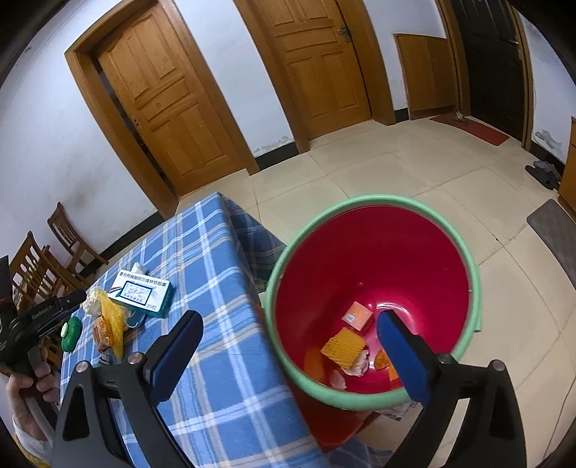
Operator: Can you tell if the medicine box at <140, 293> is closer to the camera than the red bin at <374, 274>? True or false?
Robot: true
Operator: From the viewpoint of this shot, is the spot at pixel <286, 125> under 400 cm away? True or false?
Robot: true
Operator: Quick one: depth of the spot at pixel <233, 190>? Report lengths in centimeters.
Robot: approximately 168.0 cm
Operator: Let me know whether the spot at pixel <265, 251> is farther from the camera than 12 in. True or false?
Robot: true
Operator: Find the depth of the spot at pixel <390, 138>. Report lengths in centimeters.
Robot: approximately 147.6 cm
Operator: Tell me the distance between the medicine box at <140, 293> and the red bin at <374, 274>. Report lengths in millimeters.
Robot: approximately 374 mm
